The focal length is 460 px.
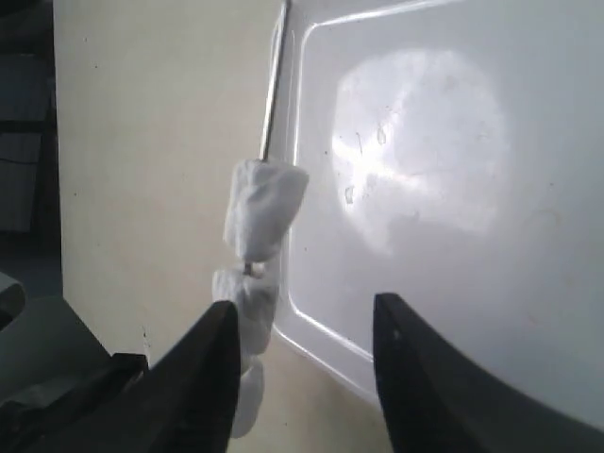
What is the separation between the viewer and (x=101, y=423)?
0.226 ft

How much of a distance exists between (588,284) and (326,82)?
0.153 metres

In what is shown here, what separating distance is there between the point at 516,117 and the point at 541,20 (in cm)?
3.3

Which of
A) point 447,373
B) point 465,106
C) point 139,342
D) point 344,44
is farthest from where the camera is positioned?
point 139,342

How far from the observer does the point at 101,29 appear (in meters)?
0.555

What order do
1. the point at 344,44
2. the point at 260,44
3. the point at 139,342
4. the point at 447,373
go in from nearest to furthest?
1. the point at 447,373
2. the point at 344,44
3. the point at 260,44
4. the point at 139,342

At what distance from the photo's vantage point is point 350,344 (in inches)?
9.42

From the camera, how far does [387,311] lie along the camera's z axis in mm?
104

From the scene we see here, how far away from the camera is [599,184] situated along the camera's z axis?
148mm

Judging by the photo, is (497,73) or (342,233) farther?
(342,233)

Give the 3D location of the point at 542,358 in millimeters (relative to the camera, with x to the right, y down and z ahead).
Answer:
(84, 53, 164)

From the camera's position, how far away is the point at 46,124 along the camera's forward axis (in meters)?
1.456

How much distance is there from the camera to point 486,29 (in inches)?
6.86

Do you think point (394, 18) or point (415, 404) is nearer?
point (415, 404)

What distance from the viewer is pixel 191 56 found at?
1.221ft

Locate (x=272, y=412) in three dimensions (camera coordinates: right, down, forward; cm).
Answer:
(-1.9, 13.4, 30.4)

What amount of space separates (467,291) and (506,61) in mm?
87

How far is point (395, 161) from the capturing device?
0.691 ft

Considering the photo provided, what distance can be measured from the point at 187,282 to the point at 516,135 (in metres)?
0.304

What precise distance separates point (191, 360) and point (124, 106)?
0.475 meters

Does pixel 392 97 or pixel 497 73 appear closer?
pixel 497 73

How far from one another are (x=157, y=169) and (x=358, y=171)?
0.881ft

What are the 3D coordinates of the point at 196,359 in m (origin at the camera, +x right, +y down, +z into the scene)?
(-0.019, 0.028, 0.087)
